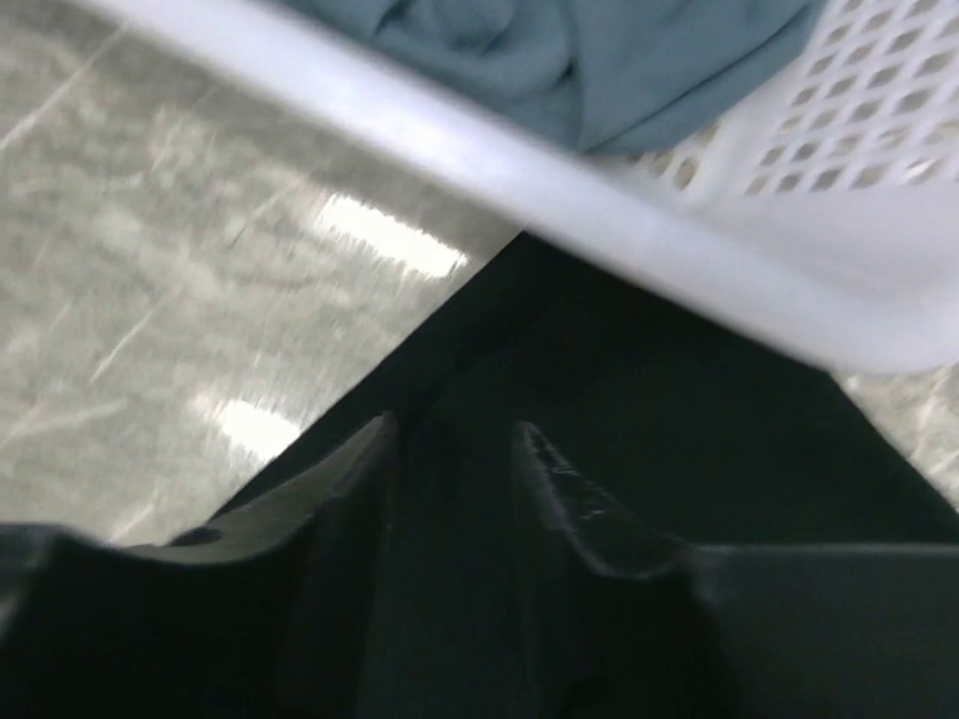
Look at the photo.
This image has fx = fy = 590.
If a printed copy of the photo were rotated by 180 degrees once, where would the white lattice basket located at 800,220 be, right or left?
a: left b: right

a

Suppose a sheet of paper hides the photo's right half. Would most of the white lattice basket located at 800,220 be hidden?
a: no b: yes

b

